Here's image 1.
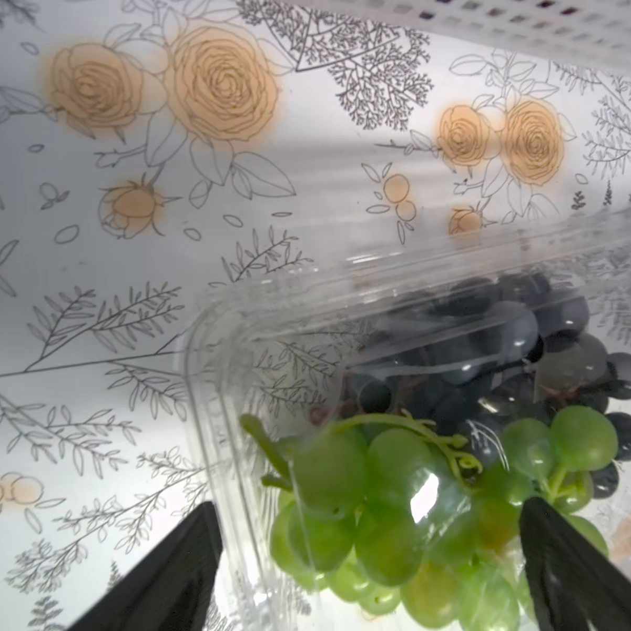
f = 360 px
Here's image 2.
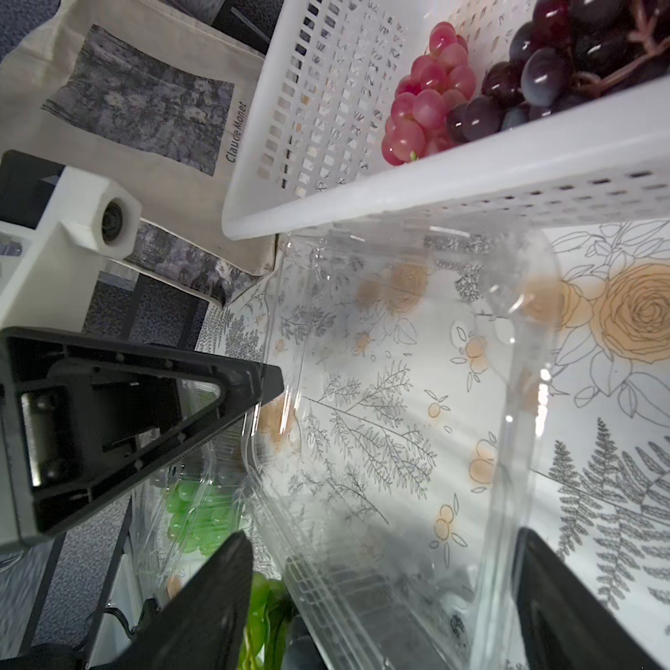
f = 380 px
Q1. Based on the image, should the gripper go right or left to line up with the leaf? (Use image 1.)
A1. left

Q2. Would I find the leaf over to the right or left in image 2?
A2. right

